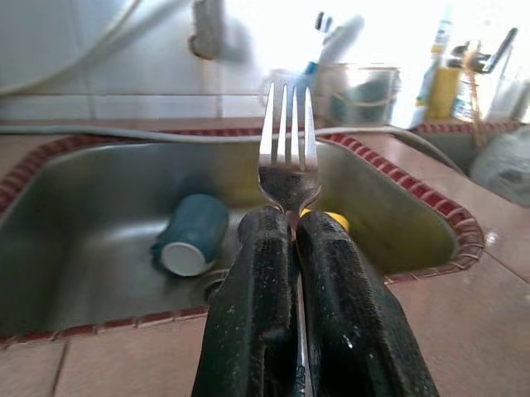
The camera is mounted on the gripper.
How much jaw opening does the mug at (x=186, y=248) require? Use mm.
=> 75
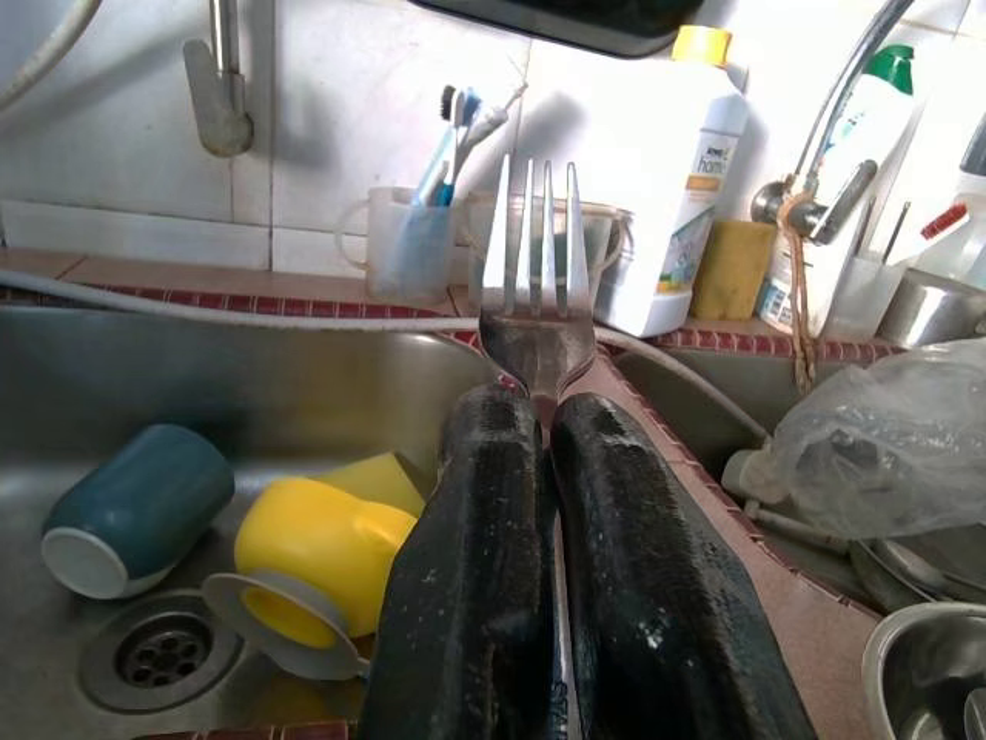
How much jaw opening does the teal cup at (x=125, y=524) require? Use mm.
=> 75
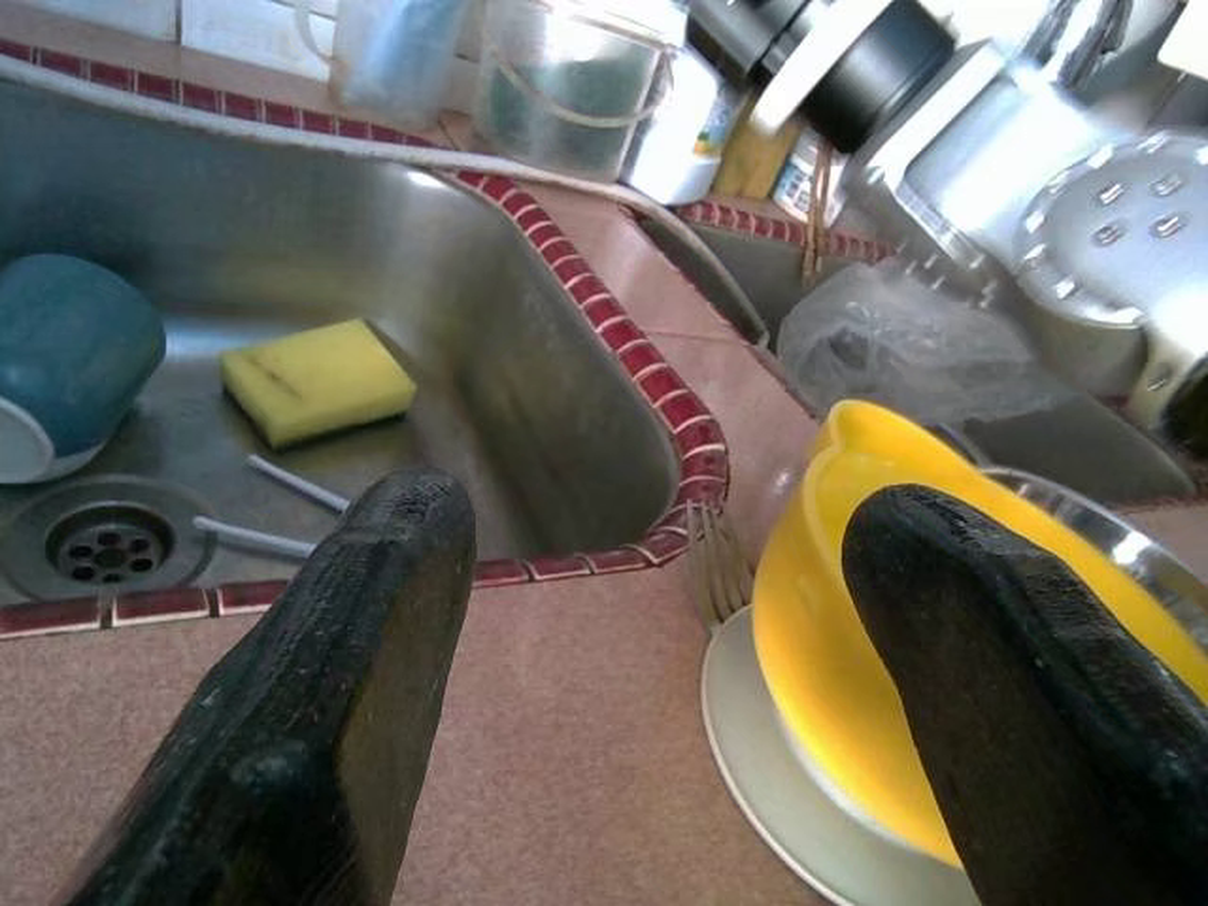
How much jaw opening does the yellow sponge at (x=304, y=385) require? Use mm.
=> 91
